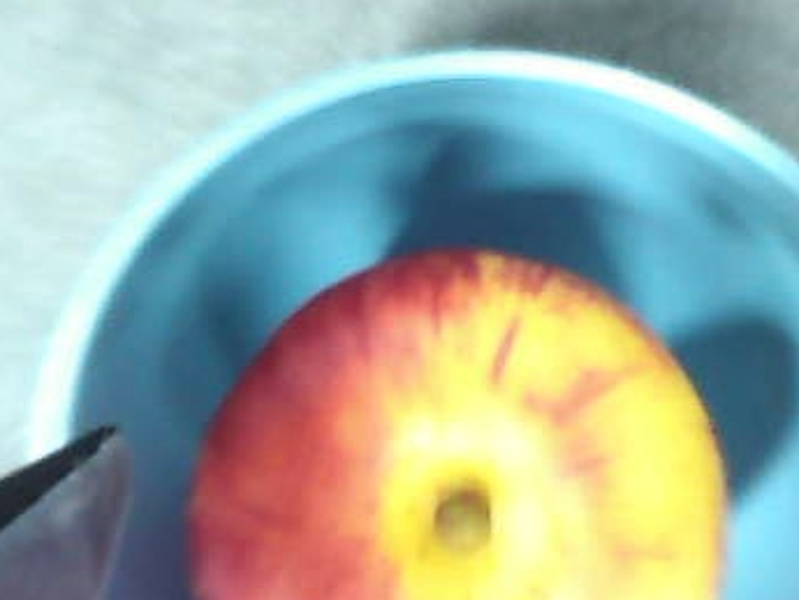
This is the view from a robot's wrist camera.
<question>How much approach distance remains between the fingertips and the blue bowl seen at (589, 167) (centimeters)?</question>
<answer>~5.0 centimeters</answer>
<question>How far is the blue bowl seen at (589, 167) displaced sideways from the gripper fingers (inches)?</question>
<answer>0.7 inches to the right</answer>
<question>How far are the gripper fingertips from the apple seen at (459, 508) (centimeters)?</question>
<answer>~0.9 centimeters</answer>
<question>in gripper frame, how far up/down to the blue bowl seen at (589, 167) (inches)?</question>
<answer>0.9 inches up</answer>
